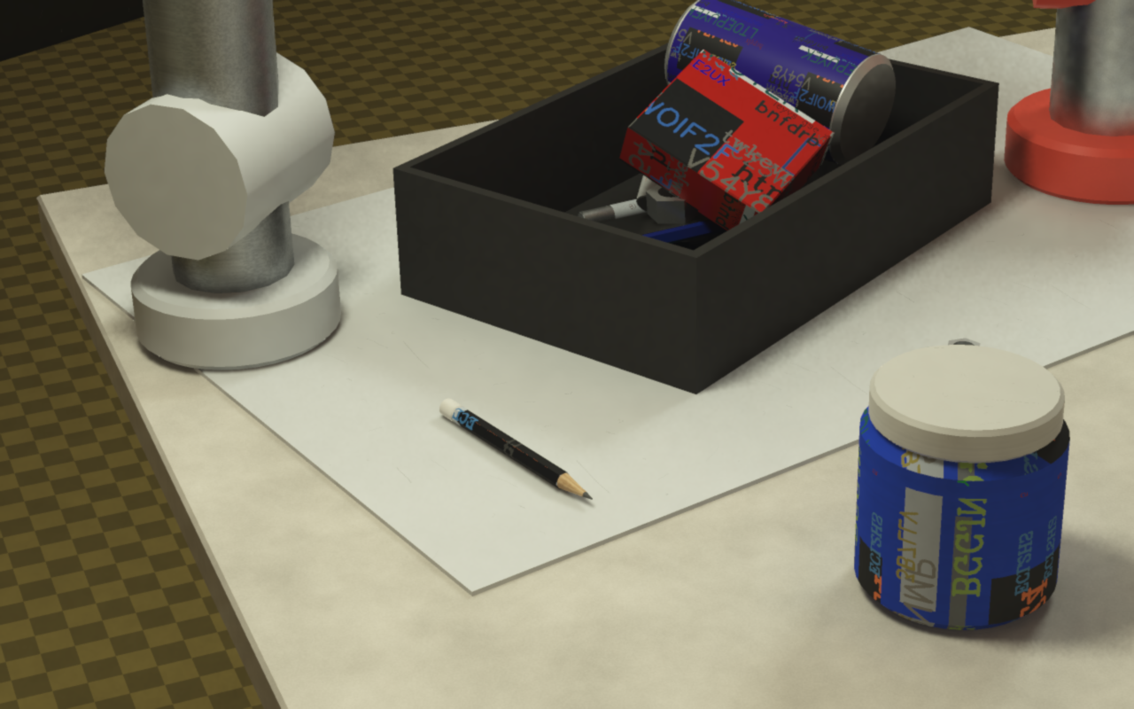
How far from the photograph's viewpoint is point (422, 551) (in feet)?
3.173

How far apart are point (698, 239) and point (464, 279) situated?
0.158m

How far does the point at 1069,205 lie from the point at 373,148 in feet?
1.444

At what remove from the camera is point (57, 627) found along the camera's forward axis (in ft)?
7.454

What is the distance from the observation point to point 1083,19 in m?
1.272

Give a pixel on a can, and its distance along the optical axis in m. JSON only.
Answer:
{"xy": [793, 68], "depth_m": 1.228}

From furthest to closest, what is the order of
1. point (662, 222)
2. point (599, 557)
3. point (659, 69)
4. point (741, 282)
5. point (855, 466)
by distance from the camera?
point (659, 69) > point (662, 222) > point (741, 282) > point (855, 466) > point (599, 557)

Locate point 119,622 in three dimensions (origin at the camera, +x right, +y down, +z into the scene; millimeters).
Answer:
(-467, 279, 2278)

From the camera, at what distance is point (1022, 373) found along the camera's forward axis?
35.61 inches

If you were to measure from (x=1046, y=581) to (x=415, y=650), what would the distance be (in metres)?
0.263

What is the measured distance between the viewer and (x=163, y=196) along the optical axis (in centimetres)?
109.8

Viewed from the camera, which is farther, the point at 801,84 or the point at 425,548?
the point at 801,84

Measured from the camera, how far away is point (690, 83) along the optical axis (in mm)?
1176

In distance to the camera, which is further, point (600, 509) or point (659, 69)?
point (659, 69)

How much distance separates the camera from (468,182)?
1.214m

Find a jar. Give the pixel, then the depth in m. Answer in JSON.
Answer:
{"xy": [961, 486], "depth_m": 0.869}

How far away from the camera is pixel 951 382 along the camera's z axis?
899mm

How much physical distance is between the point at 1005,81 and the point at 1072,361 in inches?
16.22

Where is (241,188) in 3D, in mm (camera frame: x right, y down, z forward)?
(-160, -82, 1076)
